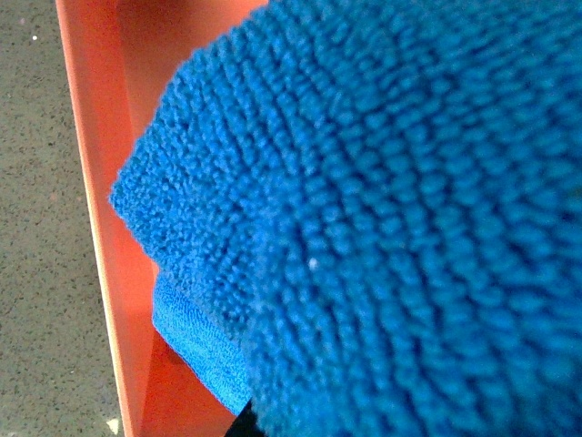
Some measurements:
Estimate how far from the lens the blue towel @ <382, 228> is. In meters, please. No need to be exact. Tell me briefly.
The depth of the blue towel @ <382, 228> is 0.06 meters.
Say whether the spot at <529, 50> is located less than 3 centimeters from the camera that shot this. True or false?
false
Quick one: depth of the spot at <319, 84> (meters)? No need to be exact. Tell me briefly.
The spot at <319, 84> appears at a camera distance of 0.07 meters.
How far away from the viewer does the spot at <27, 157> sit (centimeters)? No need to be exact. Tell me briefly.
The distance between the lens and the spot at <27, 157> is 28 centimeters.
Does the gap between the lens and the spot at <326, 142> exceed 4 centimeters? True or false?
true
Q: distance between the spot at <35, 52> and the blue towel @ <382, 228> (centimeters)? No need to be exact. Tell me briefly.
Going straight from the spot at <35, 52> to the blue towel @ <382, 228> covers 34 centimeters.
